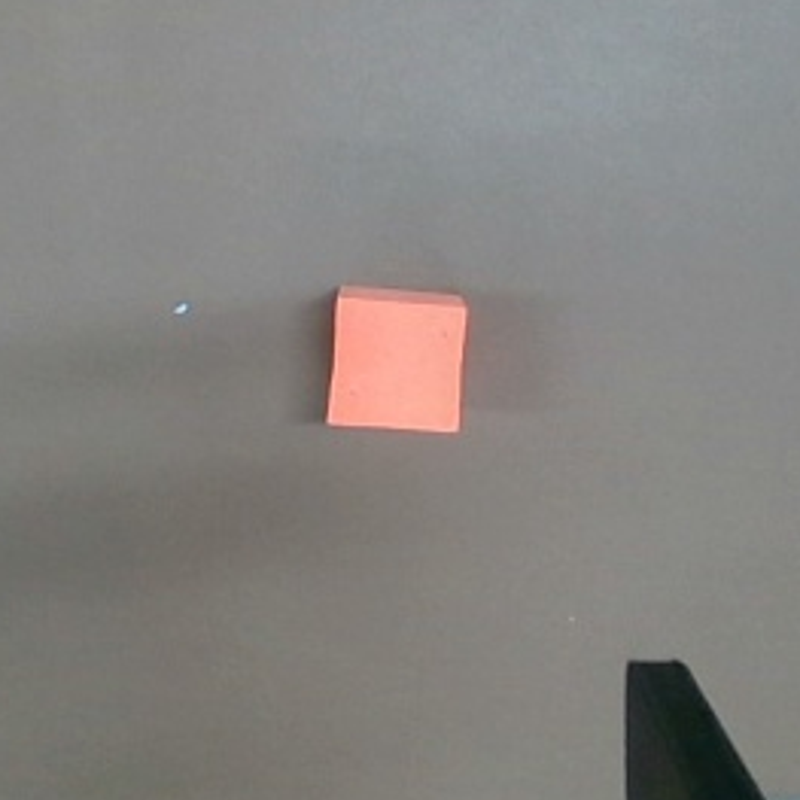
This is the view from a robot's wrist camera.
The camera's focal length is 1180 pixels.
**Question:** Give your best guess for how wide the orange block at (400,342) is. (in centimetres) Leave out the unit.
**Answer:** 5.9

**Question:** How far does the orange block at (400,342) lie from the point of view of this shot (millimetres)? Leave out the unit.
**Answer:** 558

